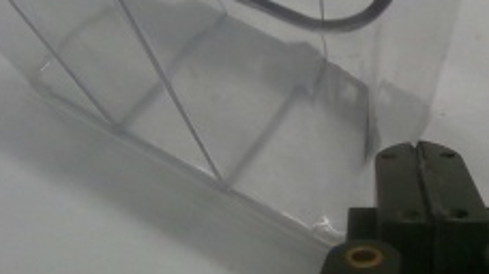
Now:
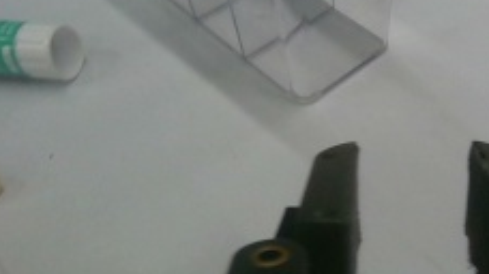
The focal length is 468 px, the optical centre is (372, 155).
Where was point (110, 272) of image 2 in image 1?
out of view
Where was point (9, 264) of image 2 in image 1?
out of view
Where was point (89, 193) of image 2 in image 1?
out of view
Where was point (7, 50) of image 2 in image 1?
out of view
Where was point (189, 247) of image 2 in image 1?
out of view
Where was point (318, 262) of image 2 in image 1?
on the gripper
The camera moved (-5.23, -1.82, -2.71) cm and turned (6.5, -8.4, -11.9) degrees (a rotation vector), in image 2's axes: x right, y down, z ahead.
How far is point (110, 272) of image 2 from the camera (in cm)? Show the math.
Match in image 1: out of view, so can't triangulate
Depth ≈ 16.3 cm
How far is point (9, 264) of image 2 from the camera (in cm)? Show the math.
Match in image 1: out of view, so can't triangulate
Depth ≈ 16.4 cm
